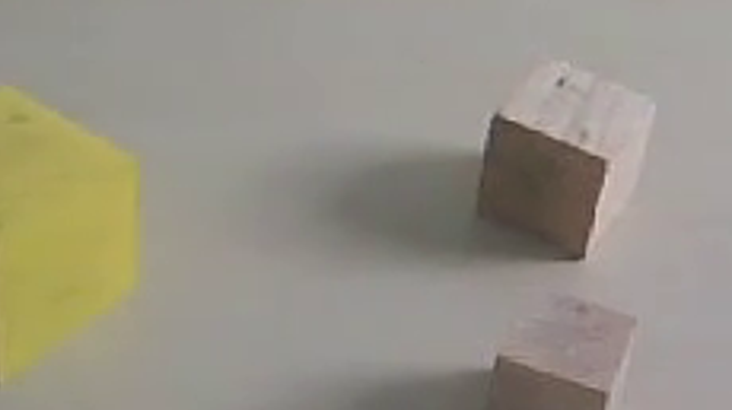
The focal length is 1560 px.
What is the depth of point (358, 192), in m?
0.607
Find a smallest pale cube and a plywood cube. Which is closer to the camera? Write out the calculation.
Smallest pale cube: at (561, 363), depth ≈ 49.4 cm
Plywood cube: at (561, 163), depth ≈ 58.0 cm
Comparison: 49.4 < 58.0
Closer to the camera: smallest pale cube
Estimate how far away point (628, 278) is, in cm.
59.3
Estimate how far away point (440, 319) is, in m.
0.557
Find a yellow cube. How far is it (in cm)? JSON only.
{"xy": [1, 211], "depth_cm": 47.5}
